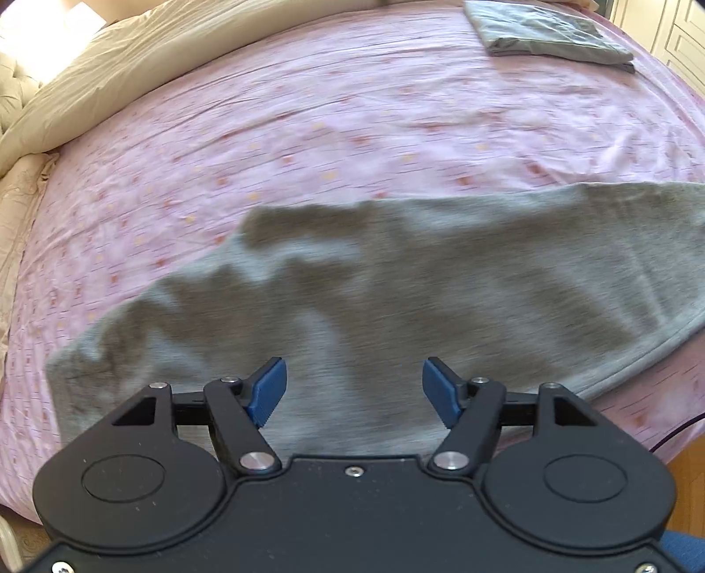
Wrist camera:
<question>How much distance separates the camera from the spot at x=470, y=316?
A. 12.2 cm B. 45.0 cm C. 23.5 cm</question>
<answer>C</answer>
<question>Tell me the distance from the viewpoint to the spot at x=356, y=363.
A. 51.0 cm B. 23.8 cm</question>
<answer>B</answer>
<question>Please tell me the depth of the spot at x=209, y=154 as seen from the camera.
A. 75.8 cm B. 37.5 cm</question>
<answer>B</answer>
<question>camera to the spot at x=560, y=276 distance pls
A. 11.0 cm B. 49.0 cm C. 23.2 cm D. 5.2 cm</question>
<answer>C</answer>
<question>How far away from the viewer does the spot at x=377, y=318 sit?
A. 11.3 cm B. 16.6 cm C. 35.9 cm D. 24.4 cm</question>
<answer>D</answer>
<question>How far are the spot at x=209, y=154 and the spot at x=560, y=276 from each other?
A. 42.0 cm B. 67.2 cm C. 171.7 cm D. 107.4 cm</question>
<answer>A</answer>
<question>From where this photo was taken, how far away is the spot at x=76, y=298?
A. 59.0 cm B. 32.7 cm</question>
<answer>B</answer>
